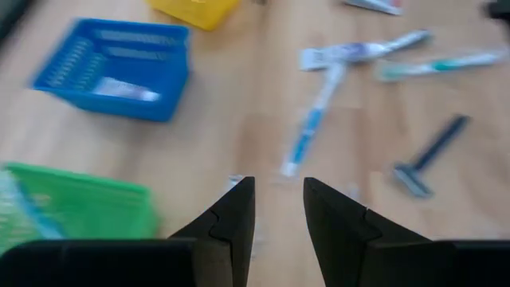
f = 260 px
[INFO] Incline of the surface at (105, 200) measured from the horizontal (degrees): 79 deg
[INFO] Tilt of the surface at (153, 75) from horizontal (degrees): 2 deg
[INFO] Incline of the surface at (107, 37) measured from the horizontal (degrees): 82 deg
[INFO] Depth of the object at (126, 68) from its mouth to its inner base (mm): 52 millimetres
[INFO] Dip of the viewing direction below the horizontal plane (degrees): 63 deg
